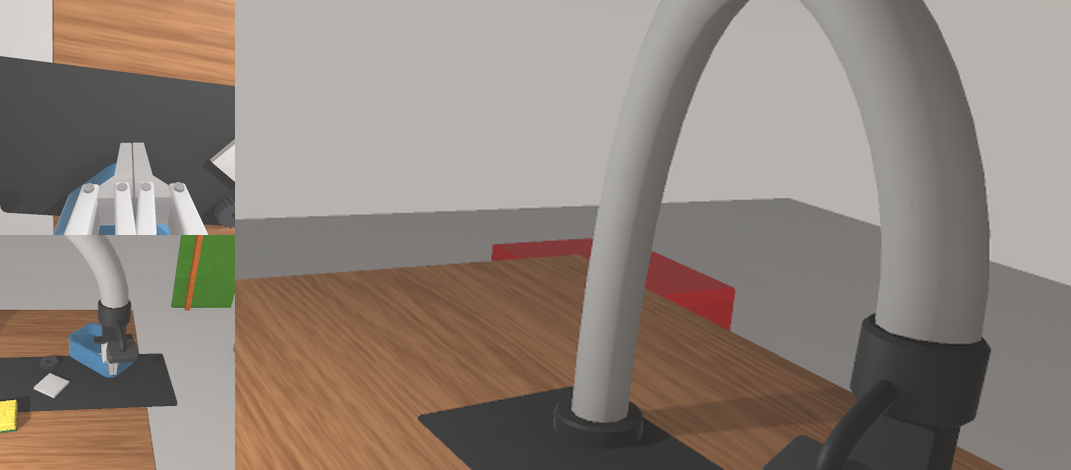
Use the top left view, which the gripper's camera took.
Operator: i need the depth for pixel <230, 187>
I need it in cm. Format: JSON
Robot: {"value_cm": 21.6}
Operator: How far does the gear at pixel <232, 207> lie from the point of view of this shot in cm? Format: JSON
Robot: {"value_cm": 21.4}
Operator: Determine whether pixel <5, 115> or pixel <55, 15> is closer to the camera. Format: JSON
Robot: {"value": "pixel <55, 15>"}
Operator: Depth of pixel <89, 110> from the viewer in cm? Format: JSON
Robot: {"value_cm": 18.4}
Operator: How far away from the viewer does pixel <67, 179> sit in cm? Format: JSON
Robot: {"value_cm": 22.0}
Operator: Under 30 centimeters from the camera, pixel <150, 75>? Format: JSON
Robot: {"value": true}
